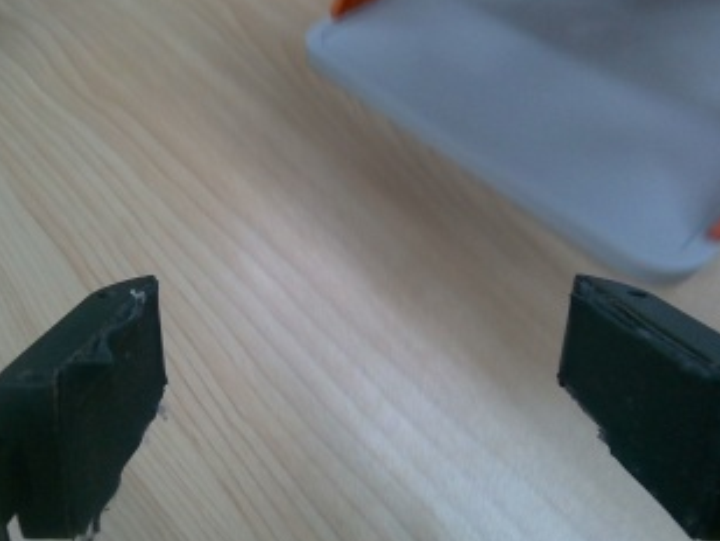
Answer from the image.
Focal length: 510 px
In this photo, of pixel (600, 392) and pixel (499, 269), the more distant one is pixel (499, 269).
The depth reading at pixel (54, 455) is 6cm.
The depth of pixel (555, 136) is 26cm.
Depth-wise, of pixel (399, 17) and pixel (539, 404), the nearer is pixel (539, 404).
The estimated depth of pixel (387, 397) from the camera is 19cm.
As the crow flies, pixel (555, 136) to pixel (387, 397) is 16cm.
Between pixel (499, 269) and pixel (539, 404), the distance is 6cm.
